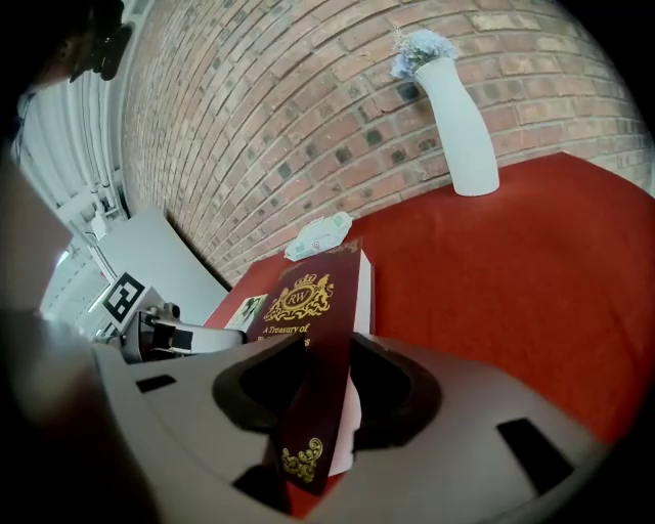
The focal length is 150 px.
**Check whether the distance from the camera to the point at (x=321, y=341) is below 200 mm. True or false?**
true

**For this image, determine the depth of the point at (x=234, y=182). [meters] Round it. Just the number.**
0.50

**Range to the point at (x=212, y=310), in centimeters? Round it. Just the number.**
92

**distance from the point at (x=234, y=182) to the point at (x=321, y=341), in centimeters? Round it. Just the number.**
63

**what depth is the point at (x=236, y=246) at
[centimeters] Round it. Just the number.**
74

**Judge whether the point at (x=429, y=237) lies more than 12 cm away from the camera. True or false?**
true

